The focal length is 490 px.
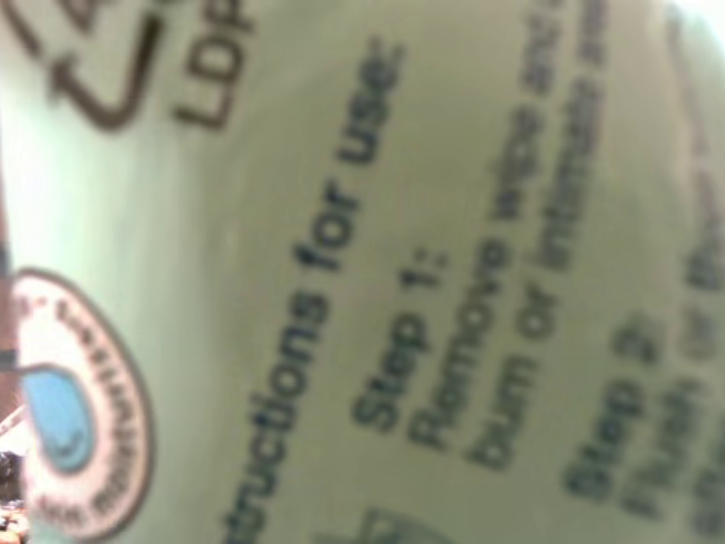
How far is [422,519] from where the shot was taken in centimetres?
5.1

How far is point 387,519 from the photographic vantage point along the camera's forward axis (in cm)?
5.1

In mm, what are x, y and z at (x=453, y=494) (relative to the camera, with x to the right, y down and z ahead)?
(9, 23, 50)

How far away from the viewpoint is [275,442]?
0.050 meters

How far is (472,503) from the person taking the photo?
50 mm

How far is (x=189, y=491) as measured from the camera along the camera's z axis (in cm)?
5.2

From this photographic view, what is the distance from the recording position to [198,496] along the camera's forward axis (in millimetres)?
52

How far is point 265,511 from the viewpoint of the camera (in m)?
0.051

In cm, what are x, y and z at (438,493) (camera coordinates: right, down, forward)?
(0.8, 2.2, 5.0)

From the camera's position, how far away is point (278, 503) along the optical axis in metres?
0.051

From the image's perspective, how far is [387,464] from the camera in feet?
0.166
